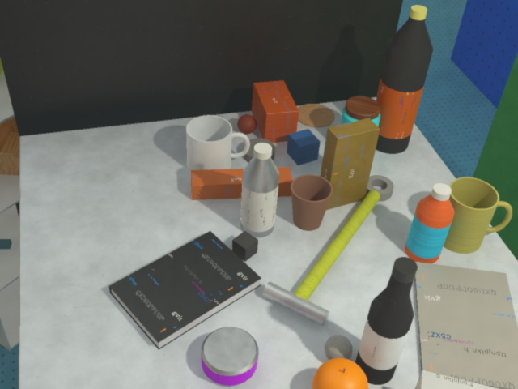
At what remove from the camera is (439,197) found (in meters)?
1.06

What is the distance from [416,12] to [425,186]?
34.3cm

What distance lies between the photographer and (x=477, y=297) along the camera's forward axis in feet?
3.54

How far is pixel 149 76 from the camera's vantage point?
4.665 feet

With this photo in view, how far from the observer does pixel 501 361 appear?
0.99 metres

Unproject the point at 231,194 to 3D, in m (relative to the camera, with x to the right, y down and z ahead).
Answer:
(-0.052, 0.001, 1.238)

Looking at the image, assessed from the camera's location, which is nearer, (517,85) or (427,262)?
(427,262)

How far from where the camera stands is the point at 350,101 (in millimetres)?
1318

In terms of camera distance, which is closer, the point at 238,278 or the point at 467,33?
the point at 238,278

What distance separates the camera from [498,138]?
1.70 m

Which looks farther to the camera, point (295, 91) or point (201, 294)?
point (295, 91)

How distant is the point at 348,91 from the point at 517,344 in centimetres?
78.6

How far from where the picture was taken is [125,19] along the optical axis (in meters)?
1.32

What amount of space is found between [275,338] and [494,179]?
1.00m

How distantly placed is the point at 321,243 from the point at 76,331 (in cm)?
44.9

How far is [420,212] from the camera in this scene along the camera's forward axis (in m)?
1.09

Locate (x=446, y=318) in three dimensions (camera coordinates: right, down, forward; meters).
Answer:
(0.304, 0.201, 1.043)
